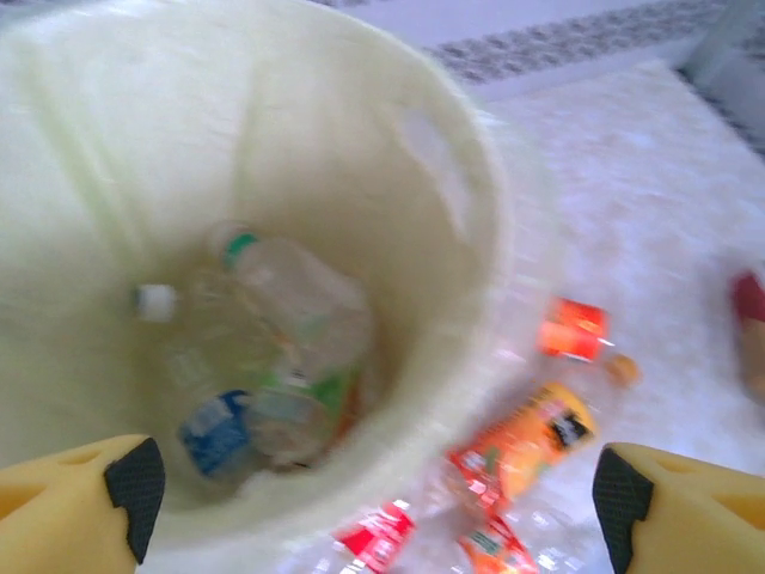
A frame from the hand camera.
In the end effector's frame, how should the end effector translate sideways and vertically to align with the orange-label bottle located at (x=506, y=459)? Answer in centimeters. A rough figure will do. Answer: Aligning the claw with the orange-label bottle located at (x=506, y=459) in the gripper's frame takes 10 cm to the right and 21 cm down.
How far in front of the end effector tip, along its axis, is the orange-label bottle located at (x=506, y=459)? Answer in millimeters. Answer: 209 mm forward.
